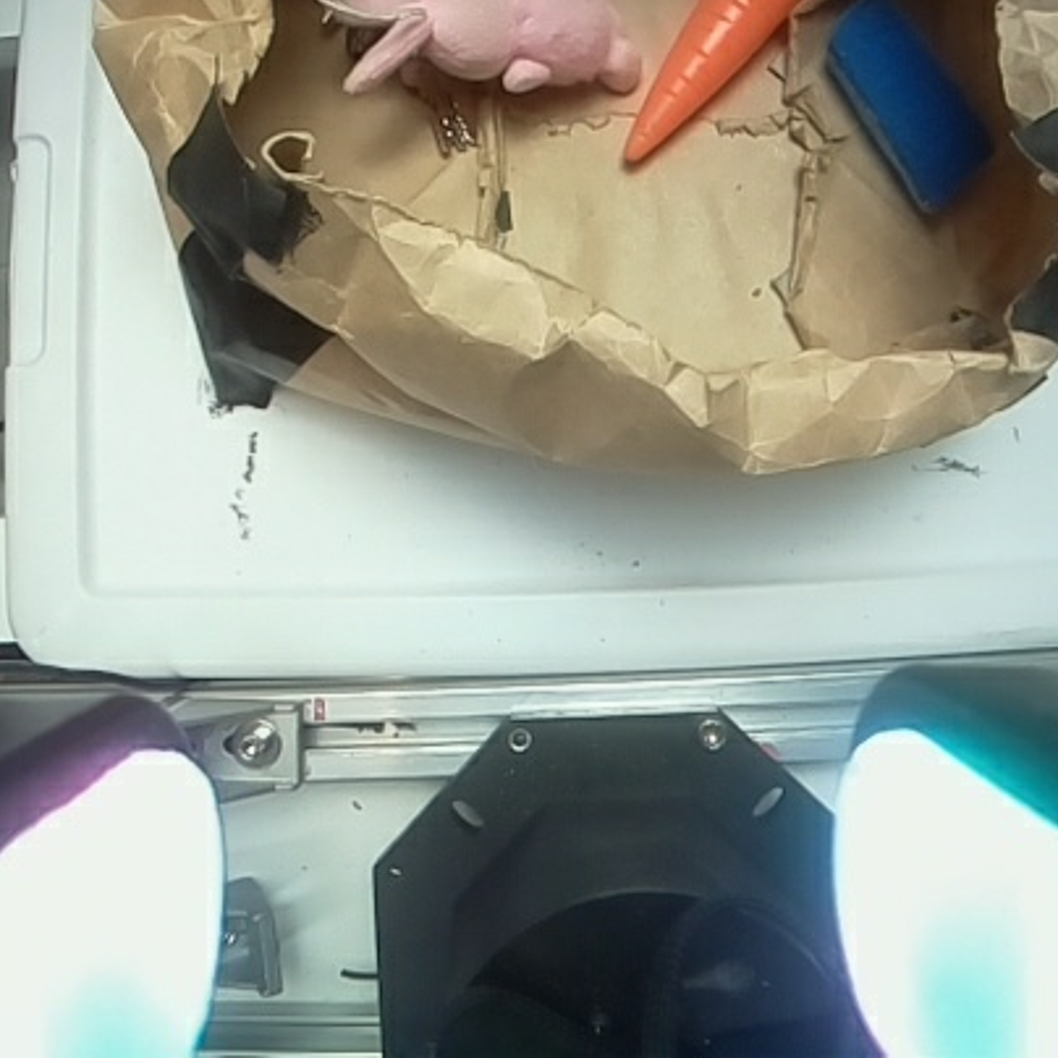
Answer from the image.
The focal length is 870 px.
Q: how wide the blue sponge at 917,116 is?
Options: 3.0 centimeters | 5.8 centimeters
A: 3.0 centimeters
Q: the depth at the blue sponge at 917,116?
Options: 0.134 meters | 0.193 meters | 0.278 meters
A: 0.278 meters
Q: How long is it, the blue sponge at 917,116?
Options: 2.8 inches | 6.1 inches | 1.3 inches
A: 2.8 inches
